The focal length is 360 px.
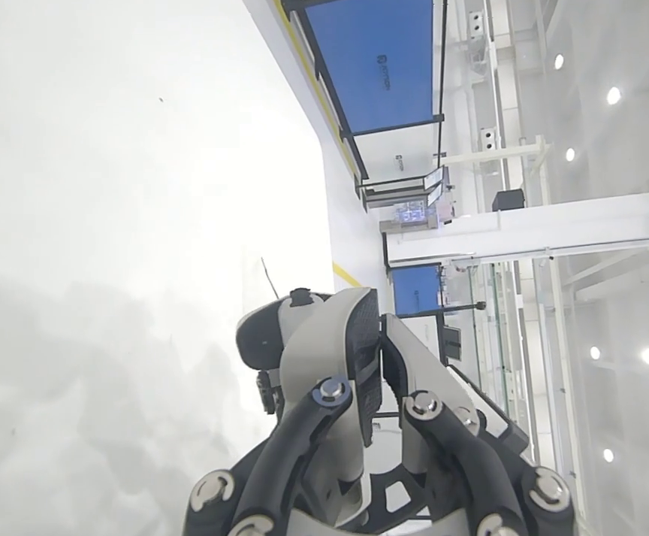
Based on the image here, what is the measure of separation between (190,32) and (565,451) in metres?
5.301

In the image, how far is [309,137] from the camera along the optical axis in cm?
65.3

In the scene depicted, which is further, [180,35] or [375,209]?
[375,209]

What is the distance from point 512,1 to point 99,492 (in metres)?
5.764

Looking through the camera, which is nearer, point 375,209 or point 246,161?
point 246,161

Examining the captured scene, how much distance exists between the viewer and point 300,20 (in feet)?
8.280

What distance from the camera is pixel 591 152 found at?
3431 millimetres

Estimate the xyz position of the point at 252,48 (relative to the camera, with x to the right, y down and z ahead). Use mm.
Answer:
(-83, -260, 464)

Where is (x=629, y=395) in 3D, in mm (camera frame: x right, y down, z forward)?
(3051, 1252, 2864)

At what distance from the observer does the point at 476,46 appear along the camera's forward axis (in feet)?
13.596

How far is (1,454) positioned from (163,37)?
30.0 cm

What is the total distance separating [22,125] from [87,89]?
0.178 ft

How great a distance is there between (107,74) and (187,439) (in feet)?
0.822

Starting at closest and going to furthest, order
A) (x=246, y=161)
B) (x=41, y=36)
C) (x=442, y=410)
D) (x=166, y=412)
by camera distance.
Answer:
(x=442, y=410) < (x=41, y=36) < (x=166, y=412) < (x=246, y=161)

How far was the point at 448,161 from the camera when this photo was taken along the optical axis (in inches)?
166.91

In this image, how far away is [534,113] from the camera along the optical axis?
13.646 ft

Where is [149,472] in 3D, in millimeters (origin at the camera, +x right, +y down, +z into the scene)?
(-112, 132, 223)

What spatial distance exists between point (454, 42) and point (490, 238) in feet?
8.378

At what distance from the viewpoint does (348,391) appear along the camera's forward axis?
0.288 feet

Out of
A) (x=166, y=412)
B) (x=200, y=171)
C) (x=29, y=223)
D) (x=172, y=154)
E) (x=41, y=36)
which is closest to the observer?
(x=29, y=223)

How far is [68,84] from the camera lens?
225 millimetres

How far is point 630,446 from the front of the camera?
2811mm

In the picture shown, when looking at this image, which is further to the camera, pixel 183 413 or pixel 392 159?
pixel 392 159
